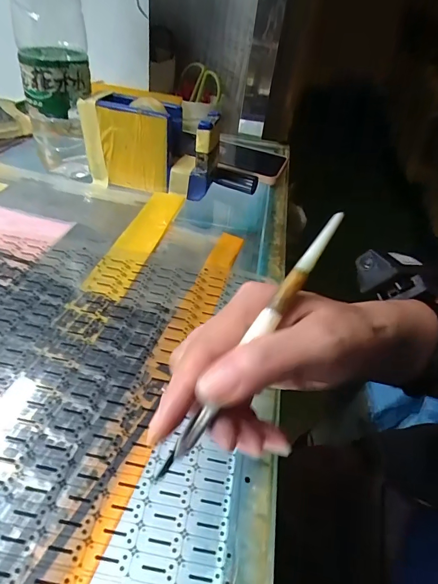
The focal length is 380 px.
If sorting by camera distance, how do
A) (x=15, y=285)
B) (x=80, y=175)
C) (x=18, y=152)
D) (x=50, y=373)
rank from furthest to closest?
1. (x=18, y=152)
2. (x=80, y=175)
3. (x=15, y=285)
4. (x=50, y=373)

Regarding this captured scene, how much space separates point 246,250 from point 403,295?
1.102ft

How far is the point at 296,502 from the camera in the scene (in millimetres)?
350

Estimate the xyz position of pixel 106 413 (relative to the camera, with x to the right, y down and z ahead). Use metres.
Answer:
(-0.061, 0.066, 0.208)

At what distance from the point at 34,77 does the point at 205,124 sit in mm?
161

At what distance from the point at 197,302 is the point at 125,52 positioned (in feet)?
1.342

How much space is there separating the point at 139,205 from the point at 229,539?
0.301 metres

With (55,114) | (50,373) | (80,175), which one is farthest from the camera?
(80,175)

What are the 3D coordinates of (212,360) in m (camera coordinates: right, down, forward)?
(-0.003, 0.030, 0.168)

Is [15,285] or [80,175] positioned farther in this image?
[80,175]

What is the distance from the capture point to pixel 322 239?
191 millimetres

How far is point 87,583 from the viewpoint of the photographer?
15.5cm

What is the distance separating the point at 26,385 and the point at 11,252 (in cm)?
13.2

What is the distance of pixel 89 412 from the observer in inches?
8.14

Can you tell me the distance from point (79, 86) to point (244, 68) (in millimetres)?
303

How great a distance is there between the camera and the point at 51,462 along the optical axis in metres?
0.185

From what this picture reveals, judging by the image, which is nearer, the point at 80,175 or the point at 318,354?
the point at 318,354

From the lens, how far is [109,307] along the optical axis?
0.870 feet

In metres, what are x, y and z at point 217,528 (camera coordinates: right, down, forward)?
(-0.001, 0.109, 0.177)

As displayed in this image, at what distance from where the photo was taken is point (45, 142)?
1.301 ft

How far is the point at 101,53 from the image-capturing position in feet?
1.700

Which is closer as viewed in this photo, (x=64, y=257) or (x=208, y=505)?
(x=208, y=505)

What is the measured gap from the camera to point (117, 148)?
0.390m
